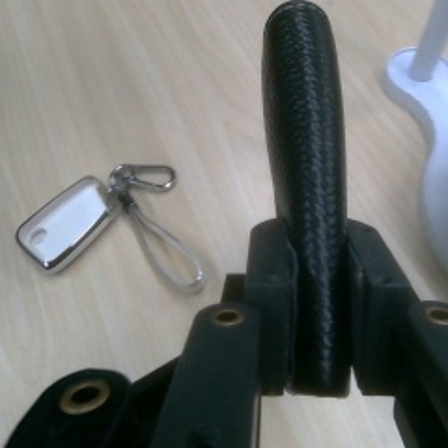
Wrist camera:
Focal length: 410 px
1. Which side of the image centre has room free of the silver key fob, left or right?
right
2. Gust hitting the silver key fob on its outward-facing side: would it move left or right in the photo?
right
